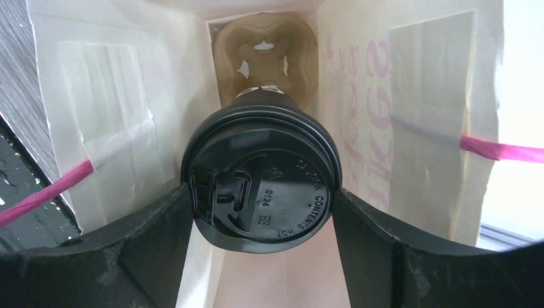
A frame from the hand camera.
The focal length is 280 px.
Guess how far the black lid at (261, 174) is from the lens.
0.134 meters.
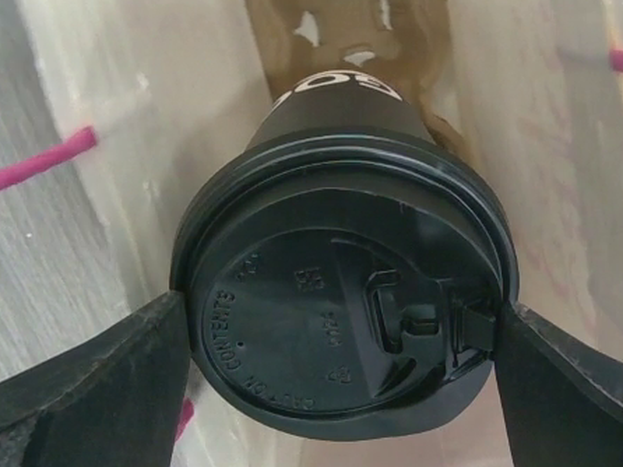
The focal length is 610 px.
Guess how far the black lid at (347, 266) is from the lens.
0.135 meters.
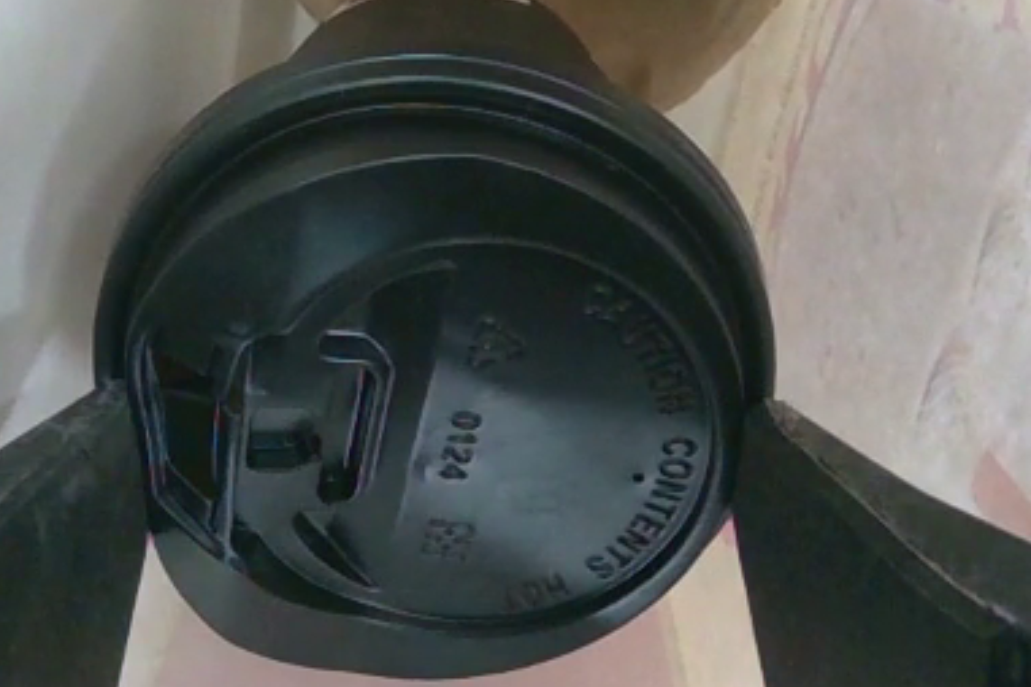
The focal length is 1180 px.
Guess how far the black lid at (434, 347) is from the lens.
0.134 meters.
